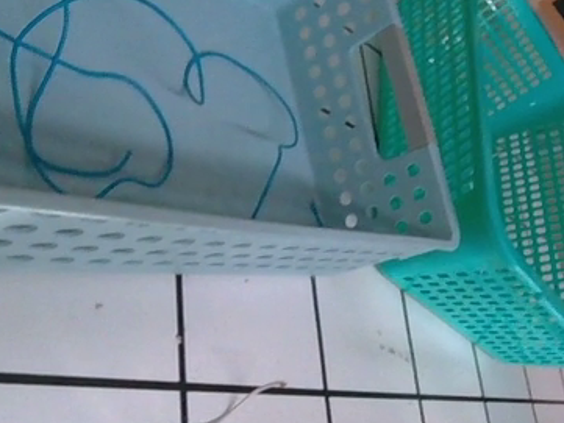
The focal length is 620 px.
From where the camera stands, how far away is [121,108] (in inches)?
11.75

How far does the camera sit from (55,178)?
0.848ft

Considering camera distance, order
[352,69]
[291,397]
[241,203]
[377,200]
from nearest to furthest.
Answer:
[291,397]
[241,203]
[377,200]
[352,69]

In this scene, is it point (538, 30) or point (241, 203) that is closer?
point (241, 203)

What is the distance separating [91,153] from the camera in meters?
0.276

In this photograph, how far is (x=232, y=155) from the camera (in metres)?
0.346

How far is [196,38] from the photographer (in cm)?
35.9

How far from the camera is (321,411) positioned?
1.083 ft

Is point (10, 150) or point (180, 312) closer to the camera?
point (10, 150)

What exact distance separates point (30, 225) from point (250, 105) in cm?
21.5

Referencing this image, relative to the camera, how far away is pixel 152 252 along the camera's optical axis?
234 mm

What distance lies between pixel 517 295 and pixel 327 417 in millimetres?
146

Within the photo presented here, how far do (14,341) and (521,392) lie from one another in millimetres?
452

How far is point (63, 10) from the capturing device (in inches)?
11.56

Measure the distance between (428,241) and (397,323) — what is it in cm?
12.6

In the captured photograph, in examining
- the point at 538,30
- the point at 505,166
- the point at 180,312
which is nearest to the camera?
the point at 180,312

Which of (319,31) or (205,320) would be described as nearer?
(205,320)

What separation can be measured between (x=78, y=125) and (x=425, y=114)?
0.192 m

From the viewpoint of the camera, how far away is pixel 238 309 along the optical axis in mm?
312

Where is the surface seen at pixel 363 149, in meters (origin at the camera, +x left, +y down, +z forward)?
(-0.050, -0.038, 0.378)

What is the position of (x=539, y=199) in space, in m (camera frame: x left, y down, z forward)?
(-0.254, -0.012, 0.596)

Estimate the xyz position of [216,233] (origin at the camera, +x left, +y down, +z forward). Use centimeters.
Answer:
(2.2, 0.8, 21.6)
